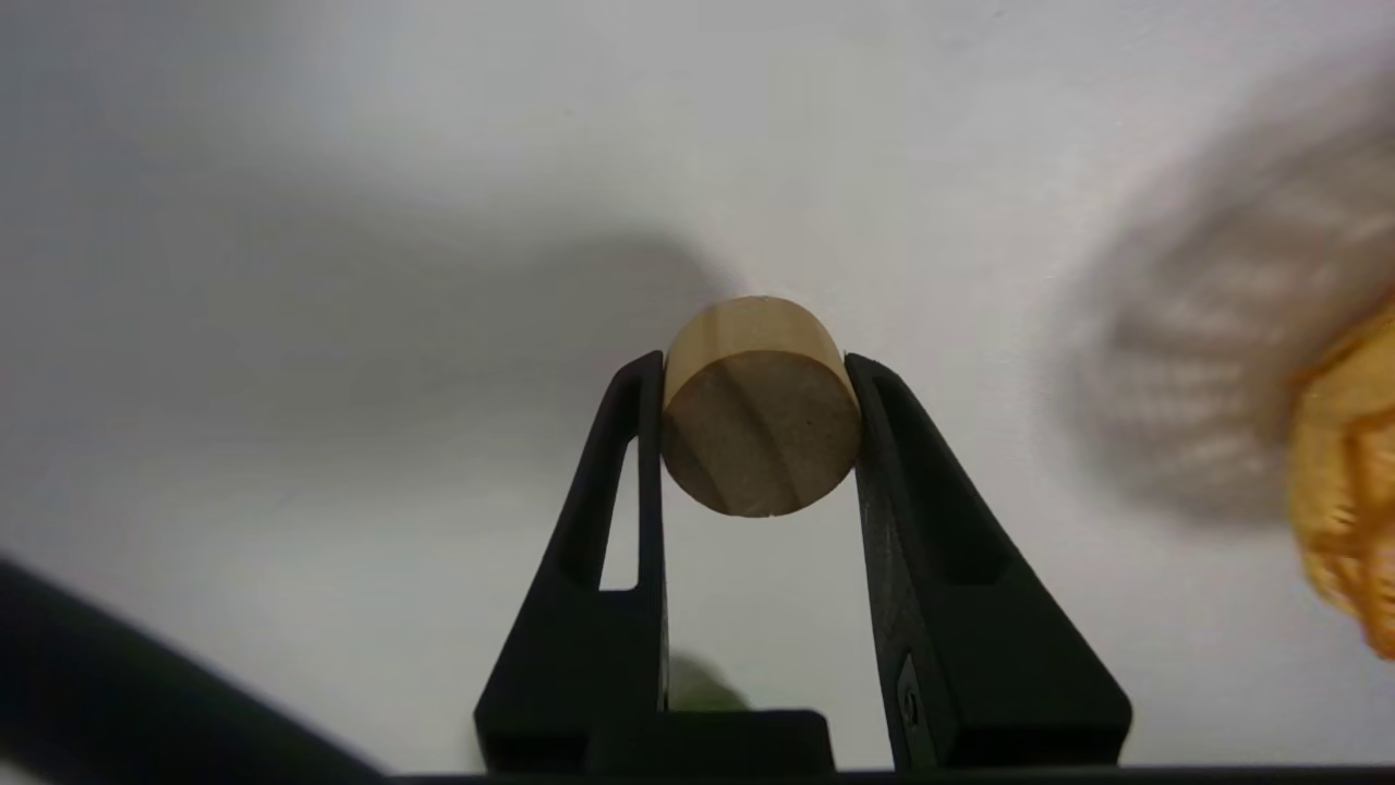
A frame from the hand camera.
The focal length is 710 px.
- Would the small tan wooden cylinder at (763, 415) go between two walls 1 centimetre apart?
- no
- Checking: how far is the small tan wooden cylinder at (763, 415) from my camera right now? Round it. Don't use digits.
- eleven centimetres
